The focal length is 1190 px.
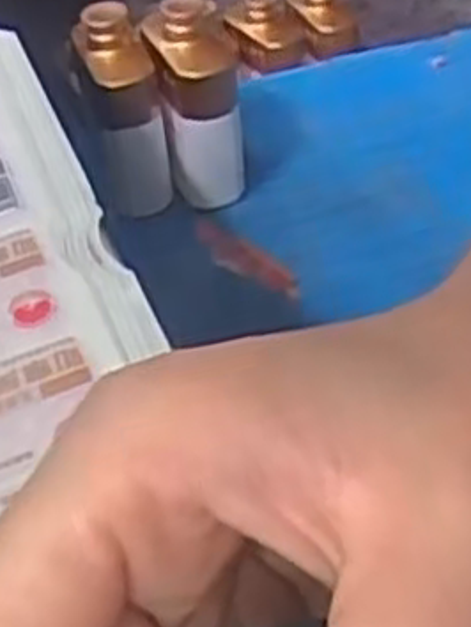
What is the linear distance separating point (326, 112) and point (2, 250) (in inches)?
28.51

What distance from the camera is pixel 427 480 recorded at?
15.8 centimetres

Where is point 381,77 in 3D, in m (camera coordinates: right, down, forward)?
(0.147, -0.238, 1.191)

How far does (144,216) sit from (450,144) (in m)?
0.299

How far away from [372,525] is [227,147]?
87.7 cm

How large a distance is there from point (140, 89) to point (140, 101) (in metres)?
0.012

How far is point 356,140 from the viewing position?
1.119m

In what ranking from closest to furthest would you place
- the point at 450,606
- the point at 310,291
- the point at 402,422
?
1. the point at 450,606
2. the point at 402,422
3. the point at 310,291

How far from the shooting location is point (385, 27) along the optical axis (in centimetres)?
166.8

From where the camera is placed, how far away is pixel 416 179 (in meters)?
1.082

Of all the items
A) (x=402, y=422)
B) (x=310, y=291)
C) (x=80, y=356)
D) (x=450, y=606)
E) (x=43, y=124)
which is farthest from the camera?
(x=310, y=291)

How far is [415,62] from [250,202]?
0.287 m

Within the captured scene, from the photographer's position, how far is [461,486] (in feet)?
0.514

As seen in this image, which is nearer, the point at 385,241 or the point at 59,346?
the point at 59,346

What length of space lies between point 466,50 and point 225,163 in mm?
361

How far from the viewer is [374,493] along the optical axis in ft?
0.520

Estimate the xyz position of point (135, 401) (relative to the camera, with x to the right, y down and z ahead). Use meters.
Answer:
(-0.013, 0.012, 0.161)

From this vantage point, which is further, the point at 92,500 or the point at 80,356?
the point at 80,356

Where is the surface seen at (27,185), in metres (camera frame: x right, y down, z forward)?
(-0.087, -0.054, 0.494)

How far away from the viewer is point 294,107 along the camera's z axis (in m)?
1.137

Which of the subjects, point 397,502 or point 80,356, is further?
point 80,356

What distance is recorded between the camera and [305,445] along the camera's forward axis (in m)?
0.162

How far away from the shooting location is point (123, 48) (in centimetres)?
99.4
